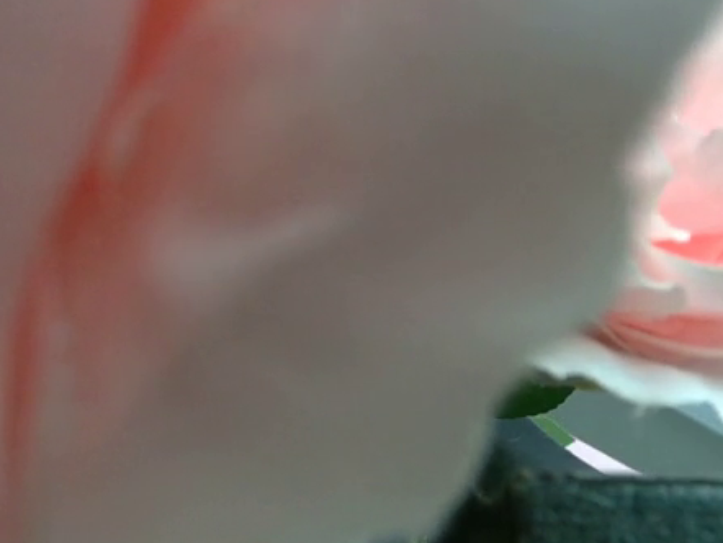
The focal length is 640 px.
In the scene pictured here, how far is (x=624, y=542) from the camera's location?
3.0 cm

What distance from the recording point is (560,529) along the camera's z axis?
1.22 inches

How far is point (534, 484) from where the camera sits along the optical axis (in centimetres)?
3.3

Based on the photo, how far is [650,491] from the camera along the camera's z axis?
3.1 centimetres

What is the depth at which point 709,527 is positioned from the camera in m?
0.03

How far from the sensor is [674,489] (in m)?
0.03

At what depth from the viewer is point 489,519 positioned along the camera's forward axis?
0.135ft

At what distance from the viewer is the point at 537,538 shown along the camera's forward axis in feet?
0.10
